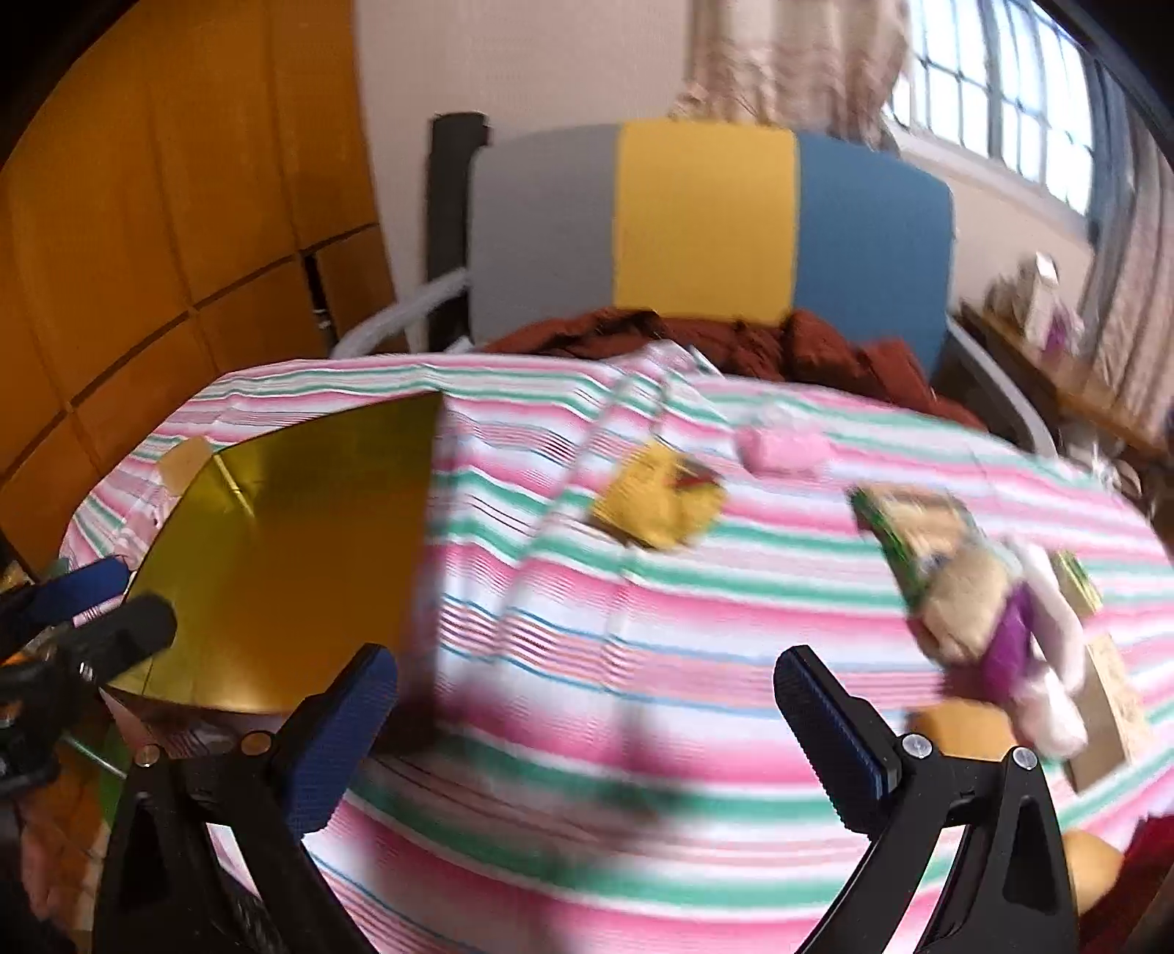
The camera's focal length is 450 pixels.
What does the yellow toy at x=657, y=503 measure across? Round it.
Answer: around 7 centimetres
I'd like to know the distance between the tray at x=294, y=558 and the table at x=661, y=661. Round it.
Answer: around 28 centimetres
